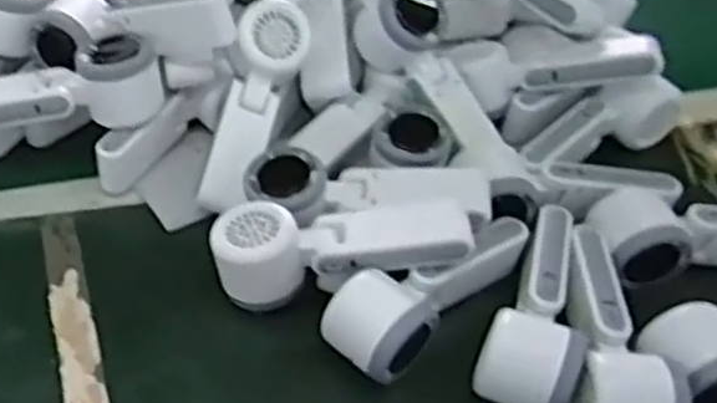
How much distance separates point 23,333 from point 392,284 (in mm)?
244

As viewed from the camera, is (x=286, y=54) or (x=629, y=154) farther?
(x=629, y=154)

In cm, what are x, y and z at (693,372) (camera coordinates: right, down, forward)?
(19.7, 10.2, 53.5)

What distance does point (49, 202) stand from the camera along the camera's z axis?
62.7 centimetres

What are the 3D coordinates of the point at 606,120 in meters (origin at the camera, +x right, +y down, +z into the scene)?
(0.193, -0.063, 0.719)

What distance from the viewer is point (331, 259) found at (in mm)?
555

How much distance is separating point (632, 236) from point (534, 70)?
174 millimetres

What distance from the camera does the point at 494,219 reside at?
0.61 metres

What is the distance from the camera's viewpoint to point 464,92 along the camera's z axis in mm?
704

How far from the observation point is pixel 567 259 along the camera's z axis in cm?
60.4

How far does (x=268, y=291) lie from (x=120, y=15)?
247 millimetres

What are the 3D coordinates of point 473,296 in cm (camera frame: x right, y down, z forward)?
(7.9, 6.7, 60.8)

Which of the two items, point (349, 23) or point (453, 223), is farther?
point (349, 23)

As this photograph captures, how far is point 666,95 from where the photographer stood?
72.2 centimetres

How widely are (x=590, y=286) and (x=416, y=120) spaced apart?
17.9 cm

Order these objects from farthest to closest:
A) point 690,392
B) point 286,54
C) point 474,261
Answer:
point 286,54
point 474,261
point 690,392

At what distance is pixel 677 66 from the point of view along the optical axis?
1150 mm

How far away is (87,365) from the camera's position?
0.53 m

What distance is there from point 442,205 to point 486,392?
127 mm

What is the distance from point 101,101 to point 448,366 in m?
0.32

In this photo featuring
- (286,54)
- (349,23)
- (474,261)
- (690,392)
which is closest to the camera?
(690,392)

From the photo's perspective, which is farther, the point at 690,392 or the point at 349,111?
the point at 349,111

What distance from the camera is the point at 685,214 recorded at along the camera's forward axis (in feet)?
2.15
